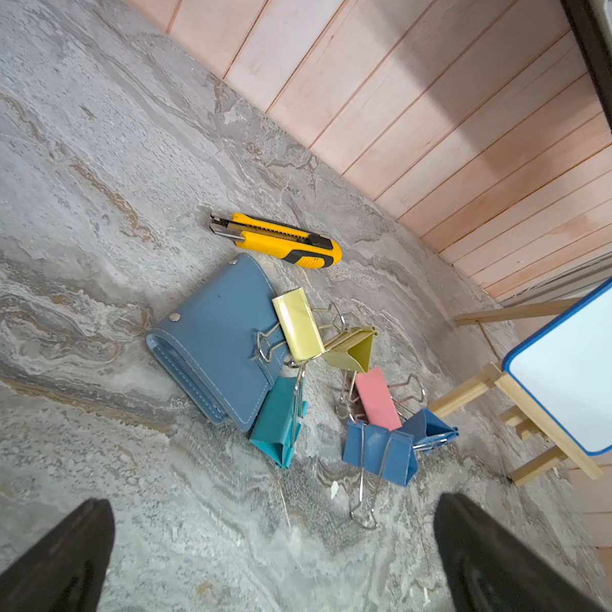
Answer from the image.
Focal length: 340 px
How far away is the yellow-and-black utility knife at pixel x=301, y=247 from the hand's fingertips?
The fingertips are 10 in from the yellow-and-black utility knife at pixel x=301, y=247.
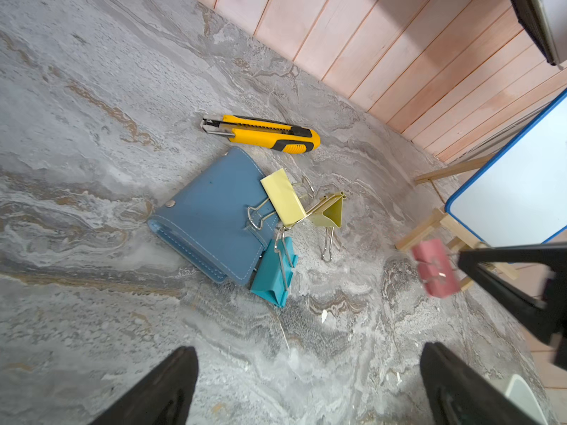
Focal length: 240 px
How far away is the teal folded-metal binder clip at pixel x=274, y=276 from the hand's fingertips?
The fingertips are 4 in from the teal folded-metal binder clip at pixel x=274, y=276.
